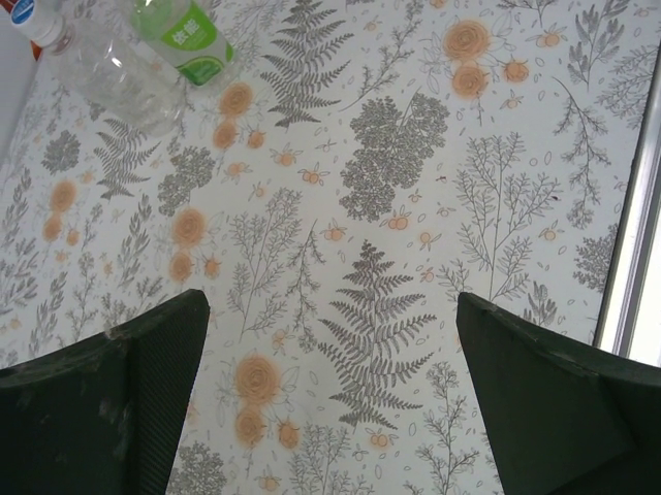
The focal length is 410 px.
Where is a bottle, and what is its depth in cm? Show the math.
Position in the image: (90, 61)
Opposite edges: (77, 91), (114, 36)
Size in the image = √((114 - 77)² + (91 - 36)²) = 66 px
Actual size ≈ 6.1 cm
Distance = focal length × actual size / size in the image = 410 × 6.1 / 66 = 37.9 cm
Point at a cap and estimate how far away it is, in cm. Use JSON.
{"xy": [35, 20], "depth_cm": 31.4}
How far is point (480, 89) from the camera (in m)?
0.355
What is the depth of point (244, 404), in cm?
37.3
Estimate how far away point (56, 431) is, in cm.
7.0
